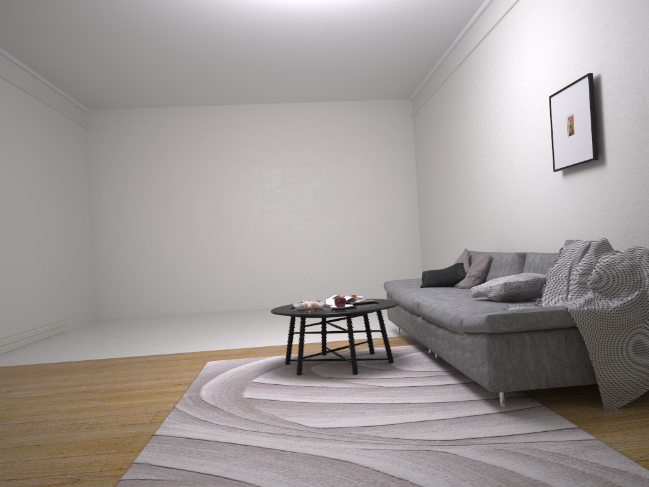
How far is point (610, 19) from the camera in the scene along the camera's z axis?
11.6 ft

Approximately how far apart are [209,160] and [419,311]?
5613 millimetres

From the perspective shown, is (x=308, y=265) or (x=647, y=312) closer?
(x=647, y=312)

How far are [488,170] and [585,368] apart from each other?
10.9 feet

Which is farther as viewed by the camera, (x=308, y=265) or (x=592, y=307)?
(x=308, y=265)

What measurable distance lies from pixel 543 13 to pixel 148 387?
406 centimetres

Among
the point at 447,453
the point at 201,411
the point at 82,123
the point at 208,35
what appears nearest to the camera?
the point at 447,453

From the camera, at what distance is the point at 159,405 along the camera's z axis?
332 cm

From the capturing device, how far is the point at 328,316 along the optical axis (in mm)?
3836

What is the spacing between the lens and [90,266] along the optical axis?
8.36m

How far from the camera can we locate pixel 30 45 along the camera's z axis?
5.96m

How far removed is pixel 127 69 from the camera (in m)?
6.88

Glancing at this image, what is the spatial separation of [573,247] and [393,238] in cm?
580

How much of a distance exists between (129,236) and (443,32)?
5499 mm

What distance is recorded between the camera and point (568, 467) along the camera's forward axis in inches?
81.2

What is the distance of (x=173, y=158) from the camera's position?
8.71 m

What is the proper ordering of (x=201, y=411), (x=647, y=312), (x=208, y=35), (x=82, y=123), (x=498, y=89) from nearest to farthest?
(x=647, y=312)
(x=201, y=411)
(x=498, y=89)
(x=208, y=35)
(x=82, y=123)

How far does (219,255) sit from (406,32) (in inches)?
176

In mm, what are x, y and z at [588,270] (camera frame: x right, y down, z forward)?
(1301, 142, 3024)

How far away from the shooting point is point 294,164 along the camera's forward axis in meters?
8.90

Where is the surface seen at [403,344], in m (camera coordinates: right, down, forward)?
(0.49, 0.87, 4.88)

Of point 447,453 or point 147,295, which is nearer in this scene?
point 447,453

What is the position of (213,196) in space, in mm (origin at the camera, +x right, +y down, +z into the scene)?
(-2087, -747, 8763)
